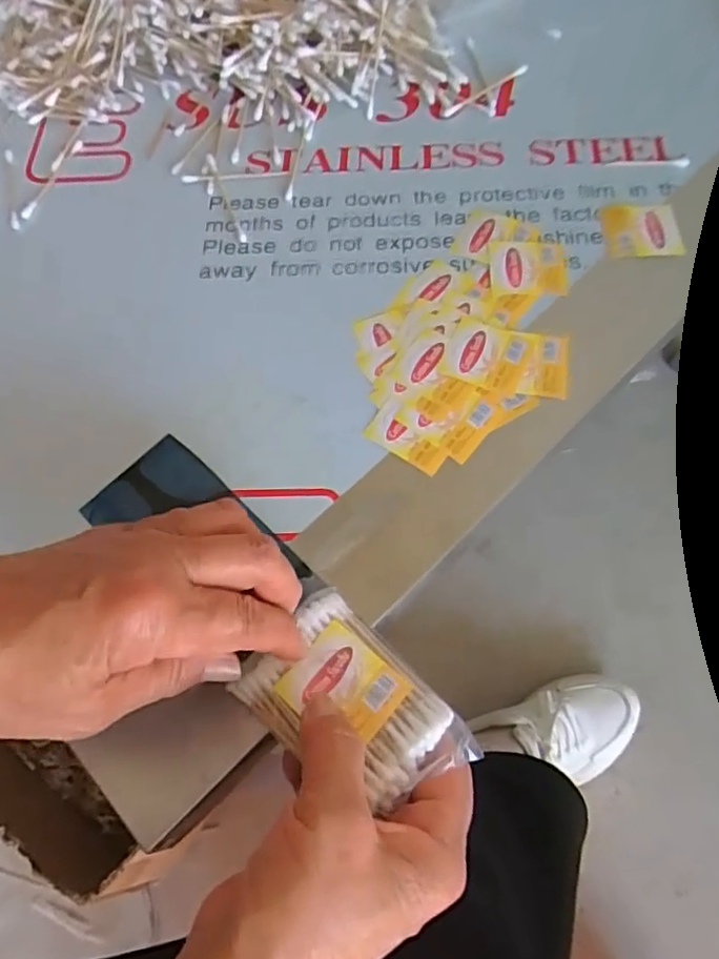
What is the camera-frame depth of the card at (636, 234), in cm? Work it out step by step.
Opposite edges: (602, 231), (679, 230)
True size across the view ≈ 4.6 cm
Apparent size = sqrt((679 - 602)^2 + (231 - 230)^2) = 77 px
Focal length ≈ 640 px
Depth = focal length * true size / apparent size = 640 * 4.6 / 77 = 38.2 cm
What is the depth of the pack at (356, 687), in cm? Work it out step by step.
Opposite edges: (305, 595), (472, 762)
True size across the view ≈ 9.6 cm
Apparent size = sqrt((472 - 305)^2 + (762 - 595)^2) = 236 px
Depth = focal length * true size / apparent size = 640 * 9.6 / 236 = 26.0 cm
